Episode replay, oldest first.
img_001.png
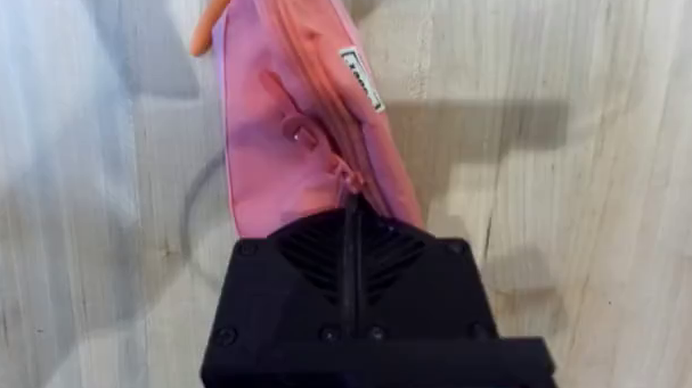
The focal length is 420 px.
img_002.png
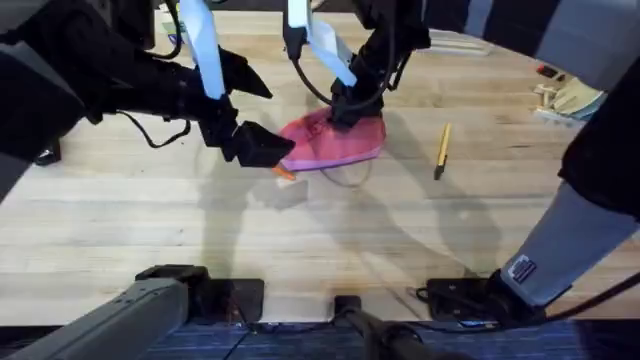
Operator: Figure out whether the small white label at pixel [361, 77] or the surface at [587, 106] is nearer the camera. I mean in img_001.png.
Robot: The small white label at pixel [361, 77]
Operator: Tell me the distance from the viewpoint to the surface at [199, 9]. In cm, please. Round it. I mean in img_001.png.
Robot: Around 25 centimetres
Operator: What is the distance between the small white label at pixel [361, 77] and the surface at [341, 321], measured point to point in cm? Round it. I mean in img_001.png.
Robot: Around 11 centimetres
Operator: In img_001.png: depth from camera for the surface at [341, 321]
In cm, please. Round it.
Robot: Around 14 centimetres
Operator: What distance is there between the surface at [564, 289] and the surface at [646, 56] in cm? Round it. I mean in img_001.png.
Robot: Around 15 centimetres
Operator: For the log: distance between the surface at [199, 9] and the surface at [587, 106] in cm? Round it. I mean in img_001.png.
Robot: Around 24 centimetres
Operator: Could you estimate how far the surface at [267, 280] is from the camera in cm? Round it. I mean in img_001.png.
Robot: Around 15 centimetres
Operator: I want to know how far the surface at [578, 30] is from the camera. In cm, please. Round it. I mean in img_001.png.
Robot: Around 23 centimetres
